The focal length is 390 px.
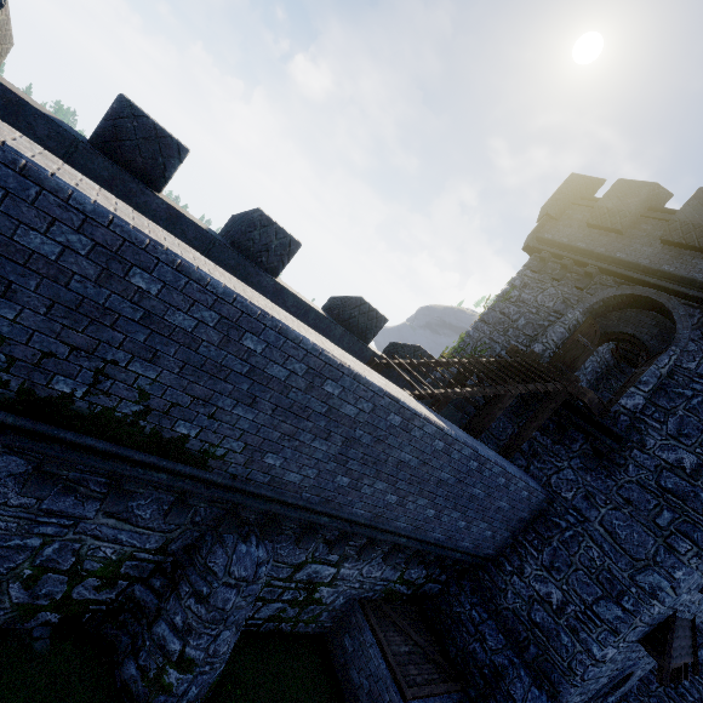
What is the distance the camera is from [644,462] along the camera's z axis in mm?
10771

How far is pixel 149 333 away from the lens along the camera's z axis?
443 centimetres

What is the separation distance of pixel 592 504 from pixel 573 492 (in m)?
0.53

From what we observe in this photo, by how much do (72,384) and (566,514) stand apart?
41.0ft

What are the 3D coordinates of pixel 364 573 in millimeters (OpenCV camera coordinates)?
(310, 5684, 10045)

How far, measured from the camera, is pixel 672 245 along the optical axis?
12.3 meters

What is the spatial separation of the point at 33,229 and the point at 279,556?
734 cm

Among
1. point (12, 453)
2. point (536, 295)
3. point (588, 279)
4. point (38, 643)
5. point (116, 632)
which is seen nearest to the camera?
point (12, 453)

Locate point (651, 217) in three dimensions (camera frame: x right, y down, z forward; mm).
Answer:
(9974, -4481, 13084)

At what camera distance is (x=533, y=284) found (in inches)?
612

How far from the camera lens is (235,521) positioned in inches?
274

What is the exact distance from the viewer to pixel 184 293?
14.4ft

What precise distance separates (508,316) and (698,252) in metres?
5.84

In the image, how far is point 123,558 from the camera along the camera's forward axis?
6413 millimetres

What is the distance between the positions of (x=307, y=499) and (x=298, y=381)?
2591 millimetres

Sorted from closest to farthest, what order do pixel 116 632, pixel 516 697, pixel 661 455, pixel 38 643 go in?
pixel 38 643
pixel 116 632
pixel 516 697
pixel 661 455

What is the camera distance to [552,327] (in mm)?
14033

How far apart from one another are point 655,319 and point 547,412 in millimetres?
5518

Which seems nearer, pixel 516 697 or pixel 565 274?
pixel 516 697

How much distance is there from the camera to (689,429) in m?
10.5

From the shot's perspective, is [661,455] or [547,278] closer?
[661,455]

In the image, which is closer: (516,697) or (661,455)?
(516,697)

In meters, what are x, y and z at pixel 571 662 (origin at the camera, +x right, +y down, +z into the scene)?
(5.49, 7.76, 9.97)
